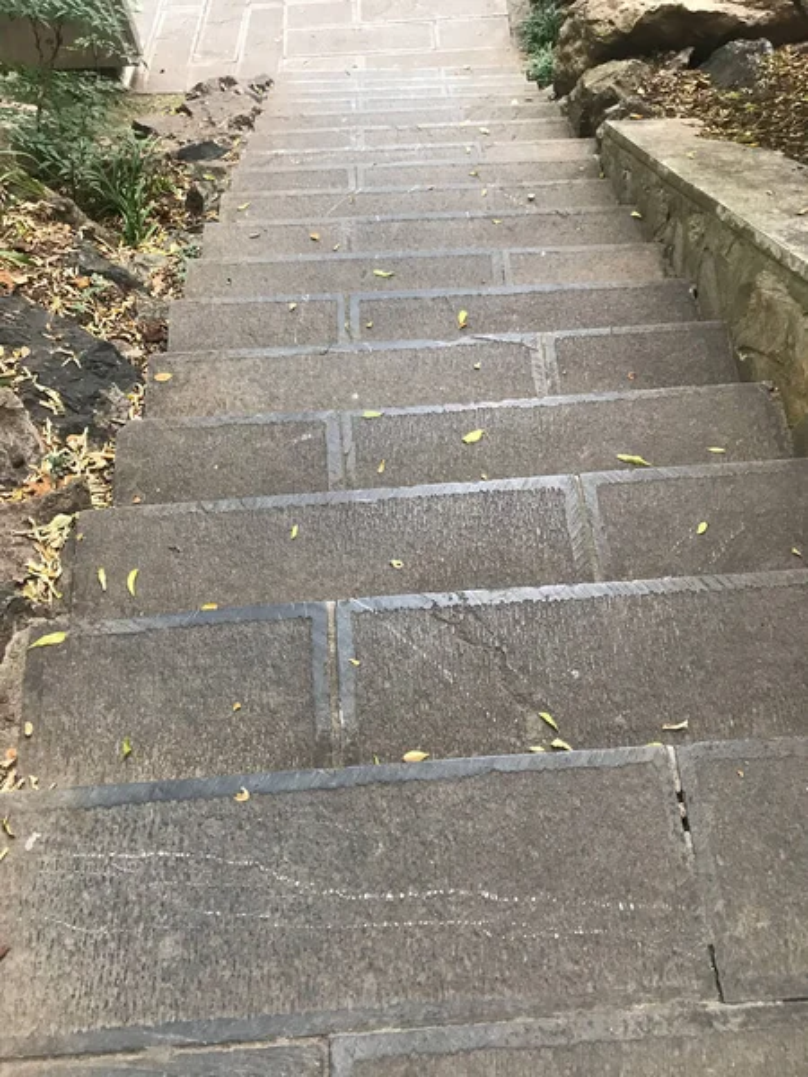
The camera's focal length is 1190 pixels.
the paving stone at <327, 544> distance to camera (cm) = 246
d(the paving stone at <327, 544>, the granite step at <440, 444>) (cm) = 44
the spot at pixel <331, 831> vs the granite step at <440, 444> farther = granite step at <440, 444>
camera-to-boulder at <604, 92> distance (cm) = 494
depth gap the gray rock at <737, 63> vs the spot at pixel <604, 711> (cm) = 251
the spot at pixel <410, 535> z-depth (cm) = 247
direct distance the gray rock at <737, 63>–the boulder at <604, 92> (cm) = 55
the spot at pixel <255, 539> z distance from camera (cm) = 247
